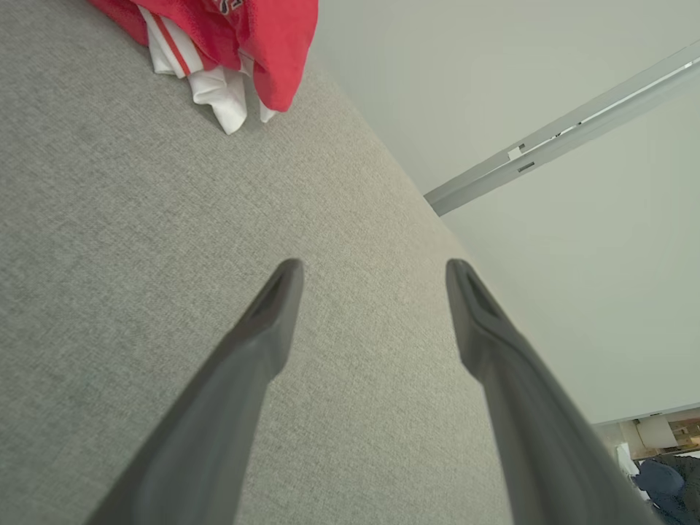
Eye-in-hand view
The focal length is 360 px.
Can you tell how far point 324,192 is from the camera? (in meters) 0.285 m or so.
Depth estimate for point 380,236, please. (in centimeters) 32.3 cm, roughly.
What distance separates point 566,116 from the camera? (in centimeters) 66.9 cm.
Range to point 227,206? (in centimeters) The depth is 20.6 cm.
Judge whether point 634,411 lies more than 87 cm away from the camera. yes
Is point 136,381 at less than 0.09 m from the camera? no
